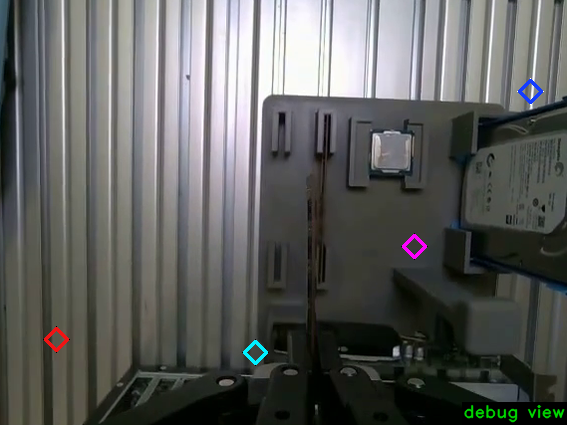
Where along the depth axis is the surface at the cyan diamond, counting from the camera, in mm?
The camera is 345 mm from the surface at the cyan diamond.
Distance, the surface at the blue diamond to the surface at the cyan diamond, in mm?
roughly 330 mm
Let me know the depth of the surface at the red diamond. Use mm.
Roughly 342 mm from the viewpoint.
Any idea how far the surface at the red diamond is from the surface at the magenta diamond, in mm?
Just about 324 mm.
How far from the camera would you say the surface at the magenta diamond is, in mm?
Maybe 337 mm.
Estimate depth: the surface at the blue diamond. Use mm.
The depth is 338 mm.
